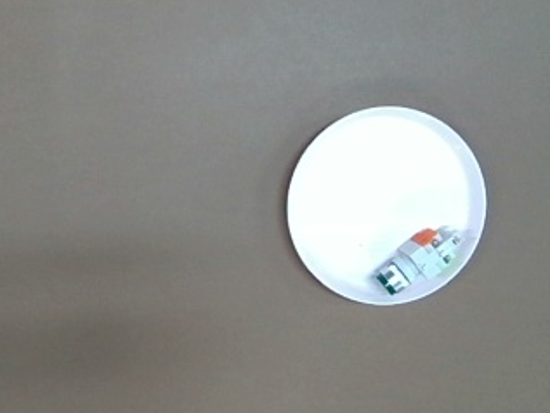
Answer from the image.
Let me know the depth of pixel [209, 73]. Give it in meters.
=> 0.623 meters
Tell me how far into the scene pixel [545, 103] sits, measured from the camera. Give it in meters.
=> 0.670 meters
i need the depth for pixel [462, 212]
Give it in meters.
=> 0.664 meters
